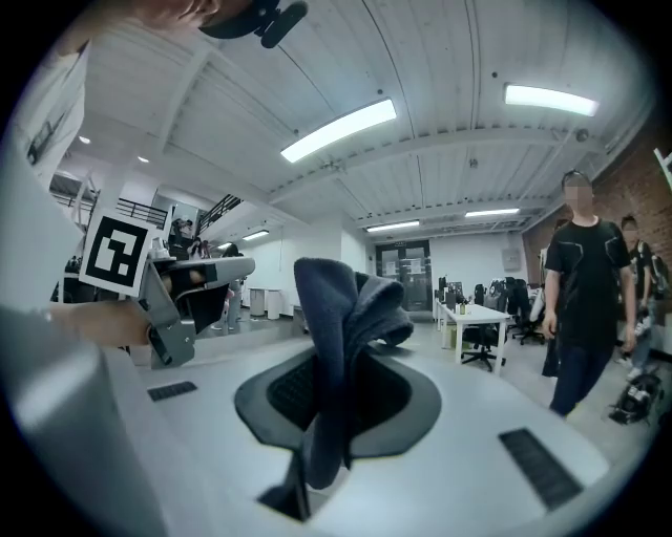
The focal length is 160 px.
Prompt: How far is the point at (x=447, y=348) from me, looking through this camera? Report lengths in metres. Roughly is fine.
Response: 2.2

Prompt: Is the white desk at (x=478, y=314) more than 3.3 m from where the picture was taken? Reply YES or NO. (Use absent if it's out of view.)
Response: NO

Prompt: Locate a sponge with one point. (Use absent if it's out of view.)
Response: absent

